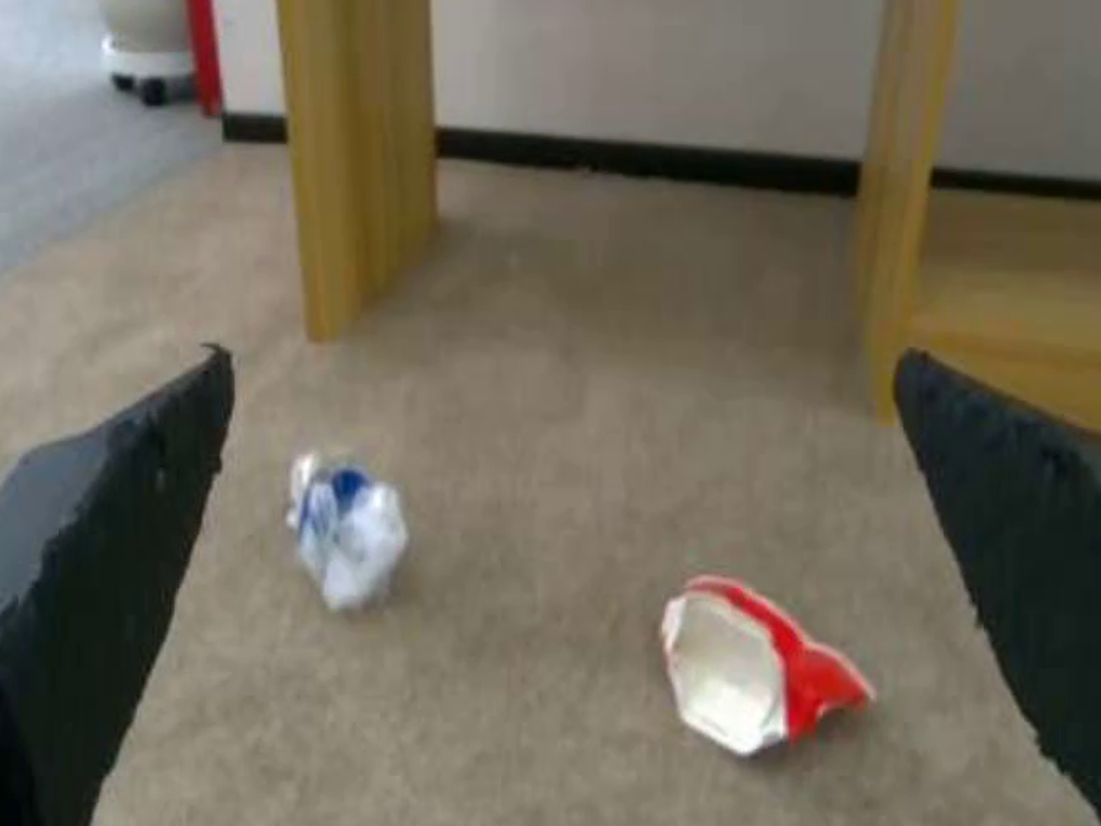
Q: Which has the larger depth value, the blue-white crumple seen at x=346, y=535 or the crushed red-white cup seen at x=753, y=665? Reply in plain English.
A: It's the blue-white crumple.
Q: How much is the width of the blue-white crumple seen at x=346, y=535, in mm? Reply in plain English.
A: Best guess: 98 millimeters.
